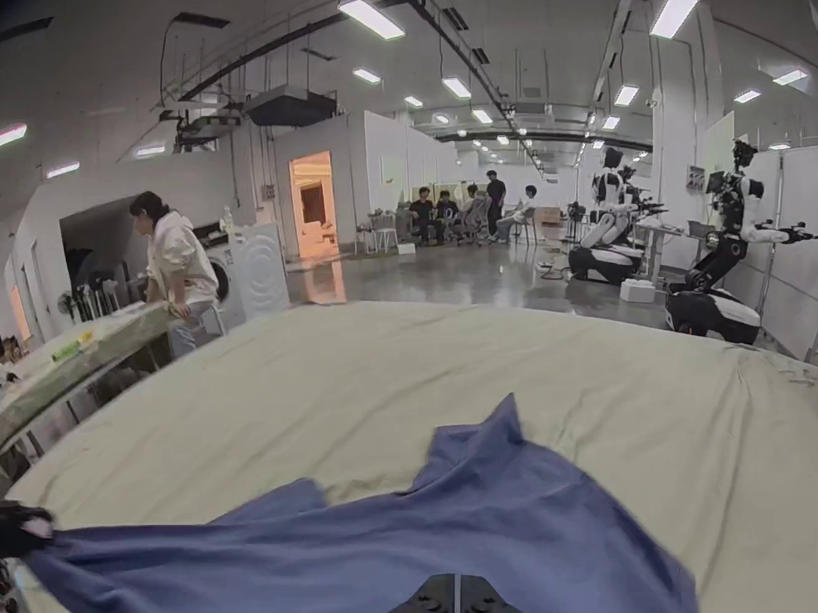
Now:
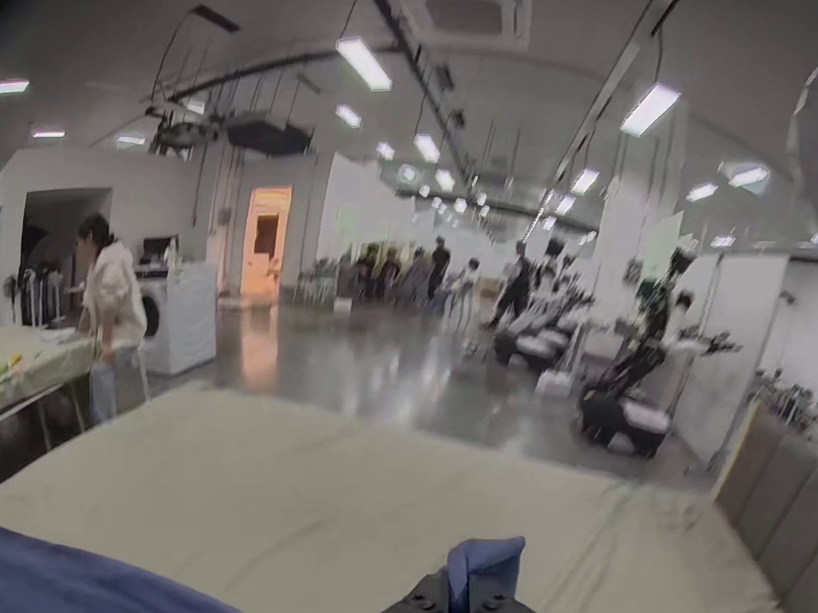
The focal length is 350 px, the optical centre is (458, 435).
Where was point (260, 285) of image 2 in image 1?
[318, 249]
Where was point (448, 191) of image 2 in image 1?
[487, 127]
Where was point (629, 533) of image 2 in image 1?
[757, 383]
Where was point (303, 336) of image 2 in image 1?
[372, 283]
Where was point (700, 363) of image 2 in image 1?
[781, 257]
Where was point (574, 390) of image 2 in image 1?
[658, 297]
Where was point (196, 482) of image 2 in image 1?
[293, 367]
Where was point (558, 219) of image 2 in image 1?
[607, 139]
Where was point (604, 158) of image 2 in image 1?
[640, 70]
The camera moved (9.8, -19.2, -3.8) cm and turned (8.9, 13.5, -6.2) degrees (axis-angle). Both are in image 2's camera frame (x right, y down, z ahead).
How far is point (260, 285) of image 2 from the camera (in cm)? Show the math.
Same point in image 1: (318, 249)
Lens distortion: too large to triangulate
Estimated depth ~ 646.1 cm
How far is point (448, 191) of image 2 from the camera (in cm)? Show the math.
Same point in image 1: (487, 127)
Lens distortion: too large to triangulate
Estimated depth ~ 646.6 cm
